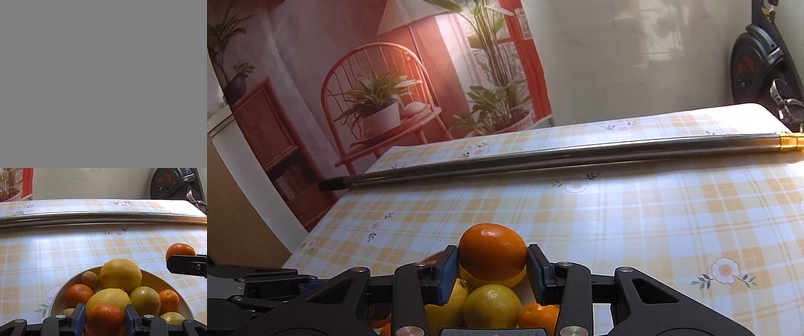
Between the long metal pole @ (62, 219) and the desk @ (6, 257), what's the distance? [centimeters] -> 14.8 cm.
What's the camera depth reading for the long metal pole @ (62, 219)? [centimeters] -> 40.0 cm.
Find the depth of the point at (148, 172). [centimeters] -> 158.0 cm.
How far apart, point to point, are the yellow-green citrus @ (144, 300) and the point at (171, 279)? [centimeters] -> 12.9 cm.
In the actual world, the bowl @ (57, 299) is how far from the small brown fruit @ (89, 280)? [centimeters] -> 5.3 cm.
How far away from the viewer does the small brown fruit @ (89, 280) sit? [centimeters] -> 26.0 cm.
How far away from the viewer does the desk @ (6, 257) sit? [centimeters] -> 31.0 cm.
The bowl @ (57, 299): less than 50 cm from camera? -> Yes.
